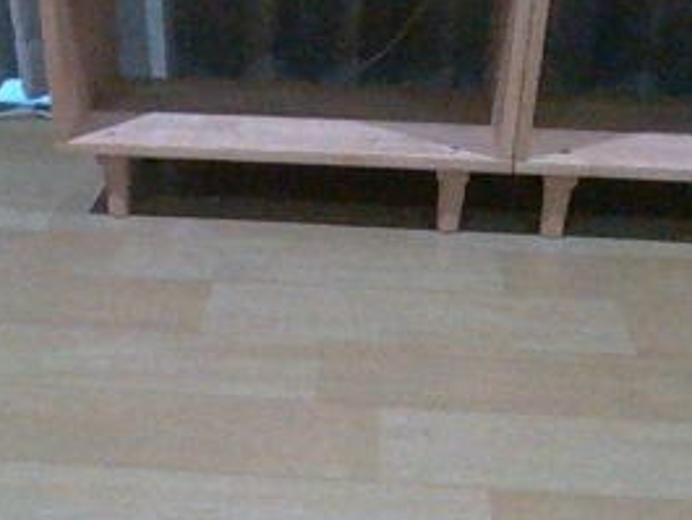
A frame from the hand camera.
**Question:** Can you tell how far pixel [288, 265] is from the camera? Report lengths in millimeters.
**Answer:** Approx. 1293 mm

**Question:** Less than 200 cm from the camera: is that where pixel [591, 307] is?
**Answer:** Yes

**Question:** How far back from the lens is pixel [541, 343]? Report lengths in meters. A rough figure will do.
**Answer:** Approx. 1.15 m

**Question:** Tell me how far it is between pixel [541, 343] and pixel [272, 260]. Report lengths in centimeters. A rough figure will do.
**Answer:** Approx. 36 cm

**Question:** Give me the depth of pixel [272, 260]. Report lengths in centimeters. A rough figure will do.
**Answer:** Approx. 131 cm

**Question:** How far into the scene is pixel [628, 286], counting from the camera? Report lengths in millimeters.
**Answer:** Approx. 1280 mm

